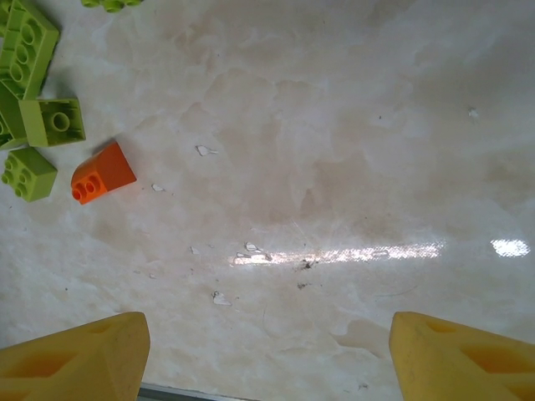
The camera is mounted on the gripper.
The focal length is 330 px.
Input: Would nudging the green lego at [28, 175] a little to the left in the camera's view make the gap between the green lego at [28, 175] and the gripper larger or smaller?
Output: Larger.
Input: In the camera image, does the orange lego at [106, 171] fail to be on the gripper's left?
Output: No.
